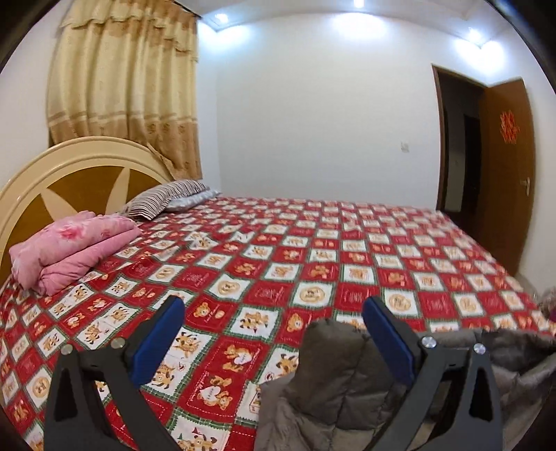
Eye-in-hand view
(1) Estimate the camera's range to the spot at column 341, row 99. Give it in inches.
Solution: 65.5 inches.
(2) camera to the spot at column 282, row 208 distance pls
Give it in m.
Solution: 1.083 meters.
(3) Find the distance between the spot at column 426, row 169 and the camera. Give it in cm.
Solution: 163.5 centimeters.
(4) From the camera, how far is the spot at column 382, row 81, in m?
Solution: 1.456 meters.
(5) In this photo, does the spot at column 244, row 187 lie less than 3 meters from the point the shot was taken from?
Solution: Yes.
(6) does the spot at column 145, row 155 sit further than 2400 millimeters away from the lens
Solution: No.
